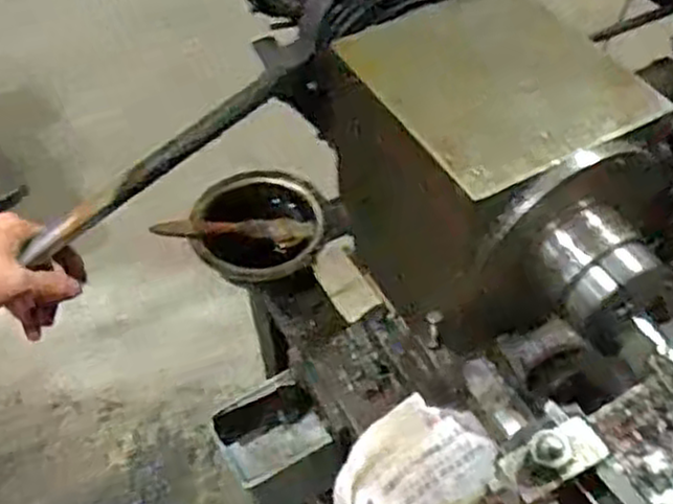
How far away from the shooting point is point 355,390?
72.5cm

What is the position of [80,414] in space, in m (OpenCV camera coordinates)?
(-0.484, 0.307, 1.525)

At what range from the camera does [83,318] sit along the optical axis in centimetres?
158.7

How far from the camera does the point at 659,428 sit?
45.8 cm

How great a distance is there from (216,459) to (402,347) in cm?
82.8

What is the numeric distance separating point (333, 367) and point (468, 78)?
296mm

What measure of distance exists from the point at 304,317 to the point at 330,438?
12.8 centimetres

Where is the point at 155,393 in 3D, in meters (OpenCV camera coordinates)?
(-0.344, 0.270, 1.533)

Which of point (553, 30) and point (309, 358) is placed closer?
point (553, 30)

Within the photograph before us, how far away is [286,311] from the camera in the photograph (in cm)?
81.0

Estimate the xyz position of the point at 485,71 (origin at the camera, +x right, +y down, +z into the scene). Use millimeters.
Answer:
(109, -132, 582)

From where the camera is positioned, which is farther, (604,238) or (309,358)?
(309,358)

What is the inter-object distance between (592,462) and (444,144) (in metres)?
0.292

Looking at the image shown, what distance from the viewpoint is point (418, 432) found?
0.657 m

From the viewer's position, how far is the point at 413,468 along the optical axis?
65.6cm

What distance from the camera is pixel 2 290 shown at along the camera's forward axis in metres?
0.531

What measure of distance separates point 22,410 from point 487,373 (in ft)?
3.949

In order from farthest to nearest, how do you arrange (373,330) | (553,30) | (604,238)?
(373,330) > (553,30) > (604,238)

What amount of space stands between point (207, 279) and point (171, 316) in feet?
0.333

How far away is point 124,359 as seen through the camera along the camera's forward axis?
1.559 meters

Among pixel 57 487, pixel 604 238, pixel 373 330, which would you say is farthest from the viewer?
pixel 57 487

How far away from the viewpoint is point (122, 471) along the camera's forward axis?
57.53 inches

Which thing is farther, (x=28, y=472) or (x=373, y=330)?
(x=28, y=472)
